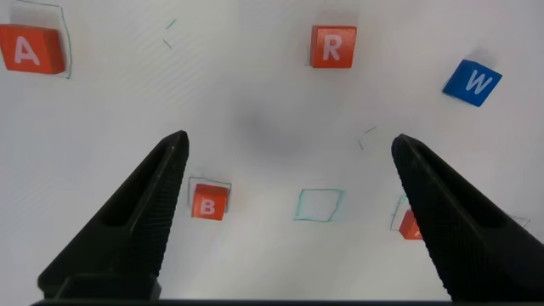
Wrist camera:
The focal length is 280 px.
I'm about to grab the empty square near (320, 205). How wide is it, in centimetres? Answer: 4.3 cm.
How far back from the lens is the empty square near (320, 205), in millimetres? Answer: 283 mm.
